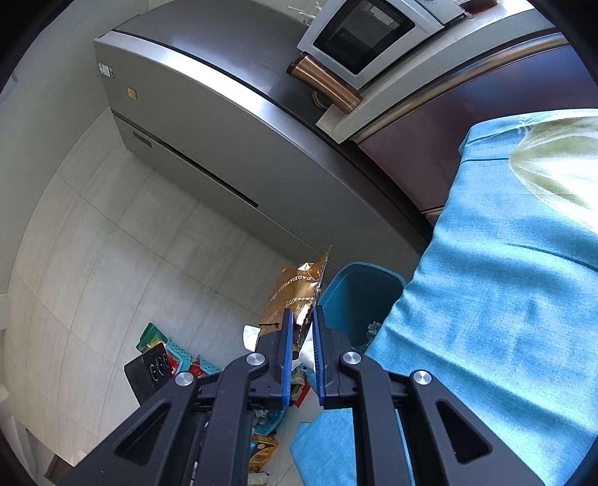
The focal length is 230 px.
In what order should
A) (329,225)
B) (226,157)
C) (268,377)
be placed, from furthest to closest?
1. (329,225)
2. (226,157)
3. (268,377)

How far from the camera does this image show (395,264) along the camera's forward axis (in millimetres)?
844

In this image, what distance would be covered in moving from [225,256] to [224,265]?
0.055 meters

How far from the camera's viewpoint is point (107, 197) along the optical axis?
104.2 cm

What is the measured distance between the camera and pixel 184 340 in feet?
3.970

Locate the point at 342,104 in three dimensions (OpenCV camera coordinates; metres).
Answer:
(0.109, -0.401, 0.492)

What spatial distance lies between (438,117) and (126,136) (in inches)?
56.45

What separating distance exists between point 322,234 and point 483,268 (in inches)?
31.81

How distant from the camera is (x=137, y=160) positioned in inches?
44.30

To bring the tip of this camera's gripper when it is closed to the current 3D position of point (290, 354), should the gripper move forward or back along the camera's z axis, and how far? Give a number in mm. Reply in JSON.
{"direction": "back", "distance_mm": 45}

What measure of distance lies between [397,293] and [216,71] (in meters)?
0.690

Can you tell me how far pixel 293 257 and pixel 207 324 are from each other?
678mm

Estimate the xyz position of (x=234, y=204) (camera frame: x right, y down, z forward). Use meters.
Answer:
(-0.332, -0.272, 1.095)

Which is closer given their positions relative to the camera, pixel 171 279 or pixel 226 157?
pixel 226 157

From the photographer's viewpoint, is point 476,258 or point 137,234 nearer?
point 476,258

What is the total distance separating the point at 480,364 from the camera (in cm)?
10.0

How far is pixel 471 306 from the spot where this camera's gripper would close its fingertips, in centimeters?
12.2

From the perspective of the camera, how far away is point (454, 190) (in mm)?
194

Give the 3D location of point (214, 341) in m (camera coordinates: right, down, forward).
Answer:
(-0.533, 0.512, 1.293)

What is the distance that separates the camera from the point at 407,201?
671mm

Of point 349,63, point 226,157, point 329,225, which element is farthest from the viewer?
point 329,225

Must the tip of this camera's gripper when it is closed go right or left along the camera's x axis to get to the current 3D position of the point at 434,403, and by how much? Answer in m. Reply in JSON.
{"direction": "right", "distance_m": 0.039}

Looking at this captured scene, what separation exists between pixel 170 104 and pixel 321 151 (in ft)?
1.743

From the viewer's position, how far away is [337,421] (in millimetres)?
168

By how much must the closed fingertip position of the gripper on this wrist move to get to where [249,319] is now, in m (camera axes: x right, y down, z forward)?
(-0.328, 0.349, 1.271)

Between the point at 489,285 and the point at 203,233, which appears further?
the point at 203,233

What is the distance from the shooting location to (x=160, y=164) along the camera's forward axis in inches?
40.72
